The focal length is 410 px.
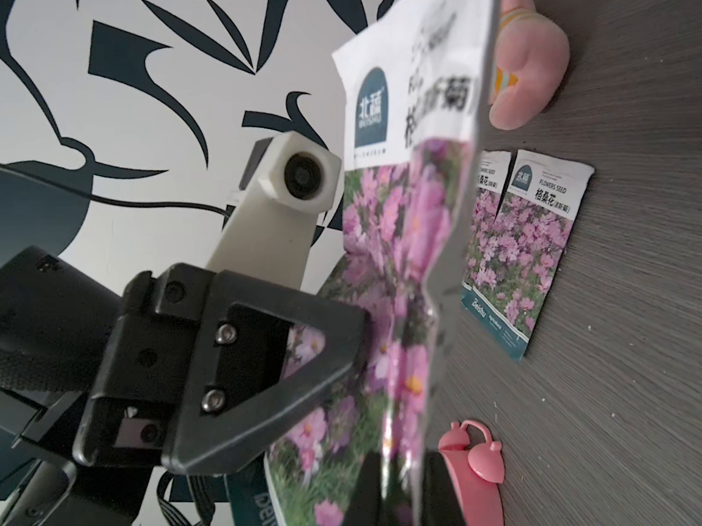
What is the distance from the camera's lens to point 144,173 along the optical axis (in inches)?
21.93

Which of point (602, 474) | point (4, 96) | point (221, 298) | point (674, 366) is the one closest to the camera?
point (221, 298)

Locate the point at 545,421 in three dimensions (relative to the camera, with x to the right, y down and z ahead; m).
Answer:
(0.159, 0.120, 0.322)

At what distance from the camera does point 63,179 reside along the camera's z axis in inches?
21.55

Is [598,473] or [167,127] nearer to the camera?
[598,473]

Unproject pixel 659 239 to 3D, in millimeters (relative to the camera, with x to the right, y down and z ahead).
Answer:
(200, -14, 241)

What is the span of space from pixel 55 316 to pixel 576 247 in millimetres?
333

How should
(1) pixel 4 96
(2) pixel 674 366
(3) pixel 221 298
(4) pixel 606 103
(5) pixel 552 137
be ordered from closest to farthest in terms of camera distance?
(3) pixel 221 298 < (2) pixel 674 366 < (4) pixel 606 103 < (5) pixel 552 137 < (1) pixel 4 96

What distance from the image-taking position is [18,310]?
200 mm

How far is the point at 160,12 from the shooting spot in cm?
51.1

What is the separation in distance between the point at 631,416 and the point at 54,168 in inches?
25.20

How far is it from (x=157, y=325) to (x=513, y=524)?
0.326 m

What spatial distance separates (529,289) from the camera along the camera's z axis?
35.8 cm

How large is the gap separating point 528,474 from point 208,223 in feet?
1.545

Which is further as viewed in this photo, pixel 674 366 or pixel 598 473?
pixel 598 473

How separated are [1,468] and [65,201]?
36.0 cm

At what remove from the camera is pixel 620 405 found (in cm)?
25.5

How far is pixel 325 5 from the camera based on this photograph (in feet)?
1.743

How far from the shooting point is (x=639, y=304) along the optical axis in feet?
0.817

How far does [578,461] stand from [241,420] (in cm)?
26.1

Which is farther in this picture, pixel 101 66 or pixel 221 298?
pixel 101 66

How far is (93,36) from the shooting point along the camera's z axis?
0.510 meters

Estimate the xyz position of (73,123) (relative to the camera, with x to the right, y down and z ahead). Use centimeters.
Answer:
(-32.5, -15.8, 53.2)
